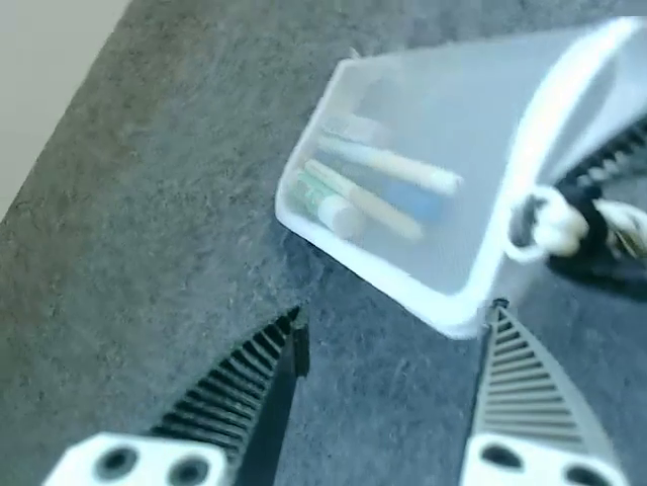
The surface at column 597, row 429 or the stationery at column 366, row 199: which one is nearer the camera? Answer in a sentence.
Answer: Comparing the surface at column 597, row 429 and the stationery at column 366, row 199, the smaller distance from the camera belongs to the surface at column 597, row 429.
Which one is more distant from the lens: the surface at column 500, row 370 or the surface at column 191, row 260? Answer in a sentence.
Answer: Of the surface at column 500, row 370 and the surface at column 191, row 260, the one farther from the camera is the surface at column 191, row 260.
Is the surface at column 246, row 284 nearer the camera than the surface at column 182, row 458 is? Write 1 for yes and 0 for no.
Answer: 0
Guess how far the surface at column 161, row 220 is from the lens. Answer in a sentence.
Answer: The surface at column 161, row 220 appears at a camera distance of 38.3 centimetres.
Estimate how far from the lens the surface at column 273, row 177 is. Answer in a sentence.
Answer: The surface at column 273, row 177 appears at a camera distance of 35.0 centimetres.
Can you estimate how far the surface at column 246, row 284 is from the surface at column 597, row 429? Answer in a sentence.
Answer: The surface at column 597, row 429 and the surface at column 246, row 284 are 28.4 centimetres apart.
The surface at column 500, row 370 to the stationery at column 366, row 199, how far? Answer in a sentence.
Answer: The estimated distance from the stationery at column 366, row 199 to the surface at column 500, row 370 is 18.1 centimetres.
